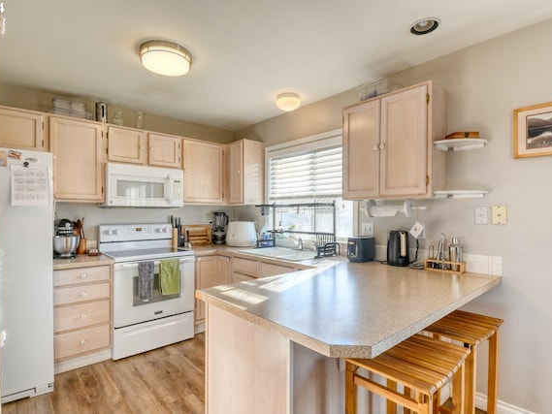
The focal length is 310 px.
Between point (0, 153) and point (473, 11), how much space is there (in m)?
3.05

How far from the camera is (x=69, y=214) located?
2.95 metres

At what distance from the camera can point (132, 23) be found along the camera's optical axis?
179 centimetres

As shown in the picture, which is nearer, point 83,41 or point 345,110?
point 83,41

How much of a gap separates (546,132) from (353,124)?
3.71 feet

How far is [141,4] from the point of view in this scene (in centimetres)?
163

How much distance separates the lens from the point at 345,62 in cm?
227

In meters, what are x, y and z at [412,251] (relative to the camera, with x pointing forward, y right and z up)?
(2.31, 1.03, -0.33)

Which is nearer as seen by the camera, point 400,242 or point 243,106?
point 400,242

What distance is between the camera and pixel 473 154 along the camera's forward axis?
2029mm

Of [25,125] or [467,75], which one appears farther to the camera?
[25,125]

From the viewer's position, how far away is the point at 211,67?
2.35 metres

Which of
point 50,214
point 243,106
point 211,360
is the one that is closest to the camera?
point 211,360

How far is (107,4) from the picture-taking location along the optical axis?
1624mm

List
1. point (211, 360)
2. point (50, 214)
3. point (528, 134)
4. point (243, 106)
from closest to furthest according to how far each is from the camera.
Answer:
point (211, 360)
point (528, 134)
point (50, 214)
point (243, 106)

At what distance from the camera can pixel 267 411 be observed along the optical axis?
3.92 ft

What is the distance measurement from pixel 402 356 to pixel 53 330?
8.17 feet

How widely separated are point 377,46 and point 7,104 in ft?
10.1

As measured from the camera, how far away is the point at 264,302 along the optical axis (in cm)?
135

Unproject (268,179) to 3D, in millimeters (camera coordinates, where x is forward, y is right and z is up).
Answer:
(3720, -96, 332)

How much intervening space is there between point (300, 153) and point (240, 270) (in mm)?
1391

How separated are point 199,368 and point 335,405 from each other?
4.91 feet

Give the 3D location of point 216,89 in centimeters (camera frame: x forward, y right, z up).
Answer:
(280, -55, 108)
